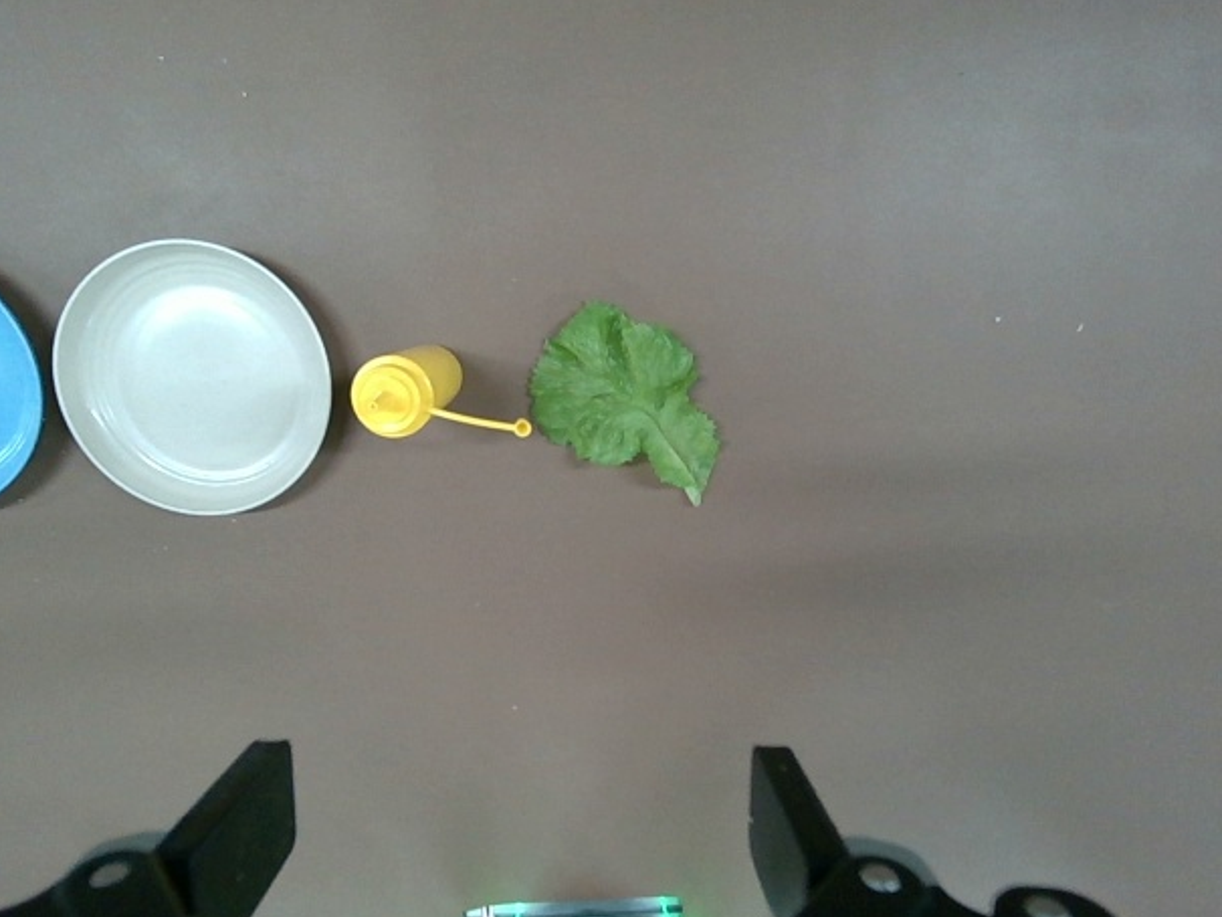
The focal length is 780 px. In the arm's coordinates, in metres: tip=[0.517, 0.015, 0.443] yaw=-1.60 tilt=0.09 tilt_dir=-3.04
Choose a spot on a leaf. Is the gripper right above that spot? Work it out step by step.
Leaf: pixel (613, 376)
Where the gripper would land: (553, 439)
Gap right in the image ~ 0.046 m
Gap up in the image ~ 0.048 m
Image right, in the arm's axes = (cos(yaw), sin(yaw)) = (cos(-1.60), sin(-1.60)) = (-0.029, -1.000)
Image up, in the arm's axes = (-sin(yaw), cos(yaw)) = (1.000, -0.029)
Move = gap right * image right + gap up * image up = 0.046 * (-0.029, -1.000) + 0.048 * (1.000, -0.029) = (0.047, -0.047) m
Goal = tip + move = (0.517, 0.015) + (0.047, -0.047) = (0.564, -0.032) m
Length of the move = sqrt(0.047**2 + (-0.047)**2) = 0.066 m
Lined up (within 0.02 m)? 0.066 >= 0.02, so no
